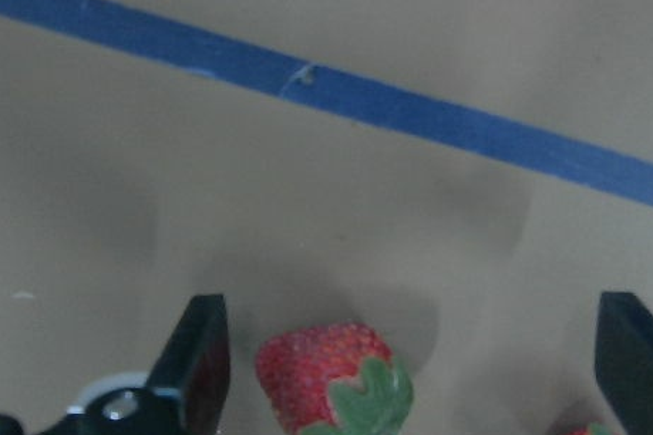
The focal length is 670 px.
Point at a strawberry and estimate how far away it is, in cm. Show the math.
Position in the image: (337, 385)
Opposite edges: (280, 422), (400, 365)
Span in the image = √((400 - 280)² + (422 - 365)²) = 133 px
Physical span ≈ 2.9 cm
Distance from the camera = focal length · physical span / span in the image = 670 · 2.9 / 133 = 14.6 cm
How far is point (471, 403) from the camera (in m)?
0.175
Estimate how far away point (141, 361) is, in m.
0.169
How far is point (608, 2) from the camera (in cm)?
13.5
